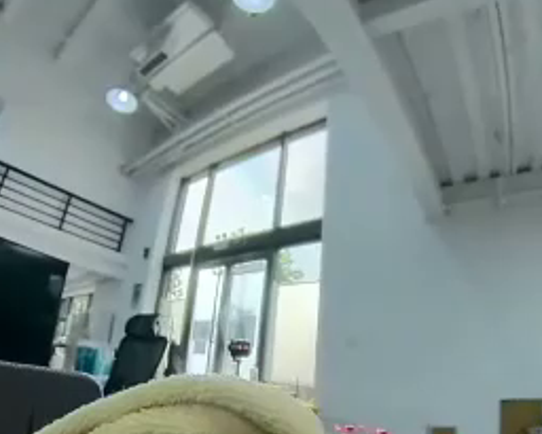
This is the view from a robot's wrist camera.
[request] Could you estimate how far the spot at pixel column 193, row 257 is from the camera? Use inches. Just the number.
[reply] 201.7
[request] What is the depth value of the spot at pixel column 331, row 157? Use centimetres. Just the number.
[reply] 401.7
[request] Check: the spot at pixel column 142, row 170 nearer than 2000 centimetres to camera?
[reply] Yes
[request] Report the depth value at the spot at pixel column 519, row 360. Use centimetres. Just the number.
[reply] 192.0
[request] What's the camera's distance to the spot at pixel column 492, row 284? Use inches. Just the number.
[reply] 91.3
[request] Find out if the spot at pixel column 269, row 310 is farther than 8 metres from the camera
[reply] No
